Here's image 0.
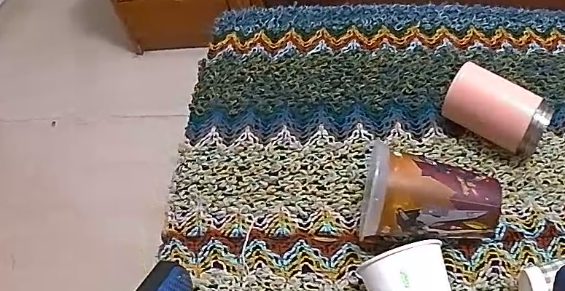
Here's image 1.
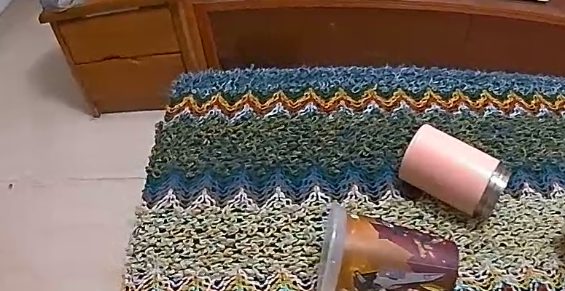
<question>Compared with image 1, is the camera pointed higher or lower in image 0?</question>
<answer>lower</answer>
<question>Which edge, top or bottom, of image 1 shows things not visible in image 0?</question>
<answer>top</answer>
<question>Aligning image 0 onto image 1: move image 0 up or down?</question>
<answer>down</answer>
